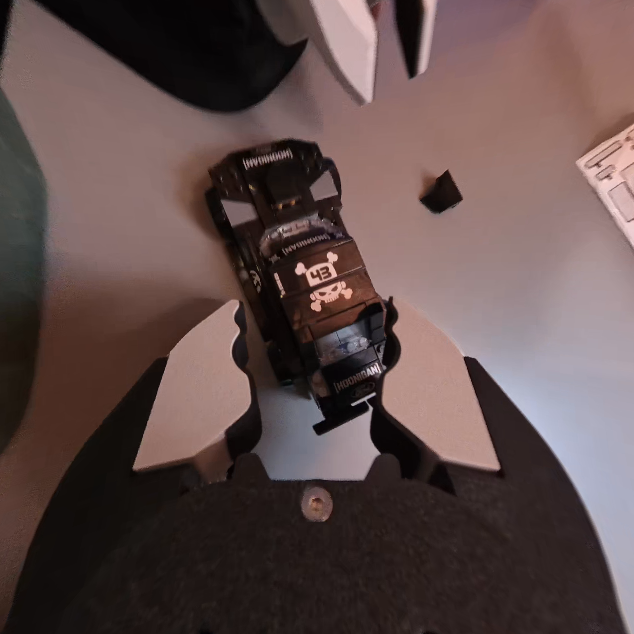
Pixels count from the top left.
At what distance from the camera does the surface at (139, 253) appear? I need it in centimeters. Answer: 15.9
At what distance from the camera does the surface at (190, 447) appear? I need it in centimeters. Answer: 6.3
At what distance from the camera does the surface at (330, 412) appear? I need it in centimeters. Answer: 14.3
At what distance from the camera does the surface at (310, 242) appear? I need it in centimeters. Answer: 13.9
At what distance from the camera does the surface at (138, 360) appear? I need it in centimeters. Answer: 15.3
